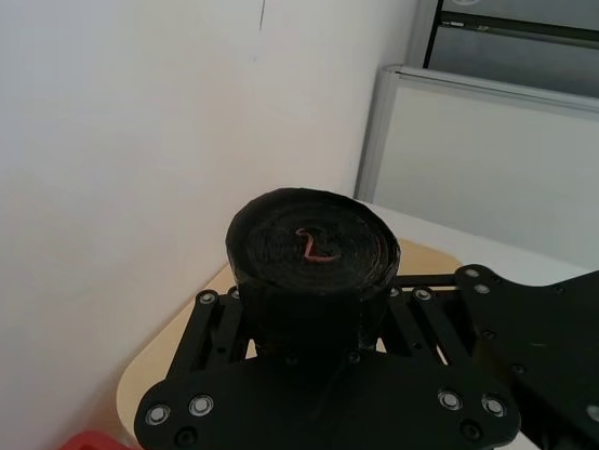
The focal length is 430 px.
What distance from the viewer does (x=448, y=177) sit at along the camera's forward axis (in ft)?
2.525

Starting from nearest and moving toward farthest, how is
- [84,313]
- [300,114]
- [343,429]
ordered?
[343,429] < [84,313] < [300,114]

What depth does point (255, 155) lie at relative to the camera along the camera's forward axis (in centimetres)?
42.4

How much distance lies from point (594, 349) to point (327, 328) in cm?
9.9

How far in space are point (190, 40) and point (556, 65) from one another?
80.0 centimetres

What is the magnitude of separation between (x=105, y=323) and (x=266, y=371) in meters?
0.220

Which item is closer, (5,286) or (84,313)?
(5,286)

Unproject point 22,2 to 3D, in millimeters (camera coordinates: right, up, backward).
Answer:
(-120, 96, -180)

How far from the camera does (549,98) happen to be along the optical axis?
2.206 feet

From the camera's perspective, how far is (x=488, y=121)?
0.714 metres

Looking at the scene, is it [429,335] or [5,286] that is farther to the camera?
[5,286]

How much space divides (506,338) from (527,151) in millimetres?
661

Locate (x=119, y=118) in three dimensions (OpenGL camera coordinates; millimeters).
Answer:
(-107, 64, -252)

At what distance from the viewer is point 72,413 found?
0.969 ft

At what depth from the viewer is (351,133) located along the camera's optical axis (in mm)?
708

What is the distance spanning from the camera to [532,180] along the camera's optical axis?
0.726 meters

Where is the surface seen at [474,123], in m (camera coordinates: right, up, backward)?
(0.298, 0.173, -0.722)

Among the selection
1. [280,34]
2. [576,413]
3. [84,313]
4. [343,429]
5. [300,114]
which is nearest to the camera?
[343,429]

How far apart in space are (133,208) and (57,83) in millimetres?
100

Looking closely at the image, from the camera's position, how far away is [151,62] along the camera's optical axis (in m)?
0.261

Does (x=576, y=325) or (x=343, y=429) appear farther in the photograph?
(x=576, y=325)

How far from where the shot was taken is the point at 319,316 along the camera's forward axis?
0.389ft

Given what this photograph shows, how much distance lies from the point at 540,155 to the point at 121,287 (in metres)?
0.687
